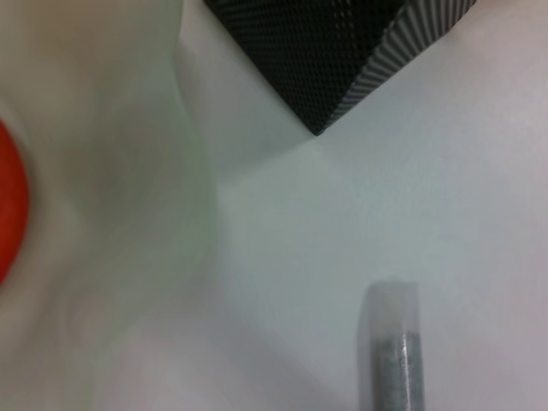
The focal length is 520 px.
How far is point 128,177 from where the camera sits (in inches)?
7.28

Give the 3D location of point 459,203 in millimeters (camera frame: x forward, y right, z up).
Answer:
(202, 74, 2)

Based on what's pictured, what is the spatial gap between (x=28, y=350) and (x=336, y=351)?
0.349ft

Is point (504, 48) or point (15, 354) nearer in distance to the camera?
point (15, 354)

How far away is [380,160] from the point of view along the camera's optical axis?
202mm

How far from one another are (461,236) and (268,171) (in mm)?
77

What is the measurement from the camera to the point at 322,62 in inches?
5.96

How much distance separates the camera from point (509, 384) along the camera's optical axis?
192 mm

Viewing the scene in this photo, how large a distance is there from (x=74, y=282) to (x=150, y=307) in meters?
0.027

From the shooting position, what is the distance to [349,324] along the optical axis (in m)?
0.191

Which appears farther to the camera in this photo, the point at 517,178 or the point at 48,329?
the point at 517,178

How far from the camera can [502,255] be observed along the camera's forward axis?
0.200m

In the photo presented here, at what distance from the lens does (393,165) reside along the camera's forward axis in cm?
20.2

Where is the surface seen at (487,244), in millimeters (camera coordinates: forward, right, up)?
(200, 83, -14)

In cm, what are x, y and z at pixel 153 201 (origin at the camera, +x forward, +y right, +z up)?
(18.6, -4.1, 0.2)

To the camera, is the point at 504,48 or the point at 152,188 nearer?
the point at 152,188

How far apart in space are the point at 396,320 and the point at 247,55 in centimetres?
11.5

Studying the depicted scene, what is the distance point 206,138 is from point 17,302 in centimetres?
8.8

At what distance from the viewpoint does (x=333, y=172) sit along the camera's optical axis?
20.0 centimetres

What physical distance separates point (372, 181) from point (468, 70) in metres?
0.061

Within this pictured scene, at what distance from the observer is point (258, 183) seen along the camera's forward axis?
19.7cm
